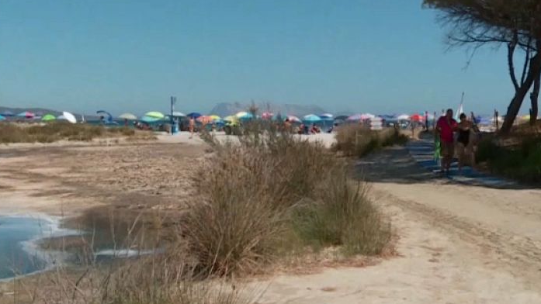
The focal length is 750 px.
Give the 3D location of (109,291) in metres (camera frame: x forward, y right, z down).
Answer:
(5.91, -1.26, 1.10)

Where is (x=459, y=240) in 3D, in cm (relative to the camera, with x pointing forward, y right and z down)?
(1143, 282, 131)

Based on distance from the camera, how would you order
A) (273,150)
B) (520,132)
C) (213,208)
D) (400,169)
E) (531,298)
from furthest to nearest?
1. (520,132)
2. (400,169)
3. (273,150)
4. (213,208)
5. (531,298)

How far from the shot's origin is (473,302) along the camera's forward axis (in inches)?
303

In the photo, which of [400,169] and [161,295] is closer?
[161,295]

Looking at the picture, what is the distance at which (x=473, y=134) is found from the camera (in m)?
24.3

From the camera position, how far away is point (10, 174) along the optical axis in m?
28.5

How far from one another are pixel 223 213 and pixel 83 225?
6.33 m

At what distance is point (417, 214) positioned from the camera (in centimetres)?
1421

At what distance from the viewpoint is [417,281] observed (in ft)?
28.4

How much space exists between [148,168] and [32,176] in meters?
4.54

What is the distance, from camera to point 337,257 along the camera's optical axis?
33.2 ft

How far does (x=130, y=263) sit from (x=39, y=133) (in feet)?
200

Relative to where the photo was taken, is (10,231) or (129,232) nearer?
(129,232)

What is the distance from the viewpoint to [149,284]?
5921 mm

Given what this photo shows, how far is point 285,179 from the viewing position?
12.5m

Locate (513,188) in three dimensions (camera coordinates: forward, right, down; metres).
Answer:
(18.09, 5.74, 0.85)

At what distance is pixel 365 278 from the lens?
29.2 ft

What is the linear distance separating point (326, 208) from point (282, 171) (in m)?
1.60

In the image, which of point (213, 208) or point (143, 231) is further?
point (213, 208)

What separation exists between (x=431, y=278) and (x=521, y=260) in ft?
5.09

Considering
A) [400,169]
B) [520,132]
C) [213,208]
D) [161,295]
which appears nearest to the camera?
[161,295]

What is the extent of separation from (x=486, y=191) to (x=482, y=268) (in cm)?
838
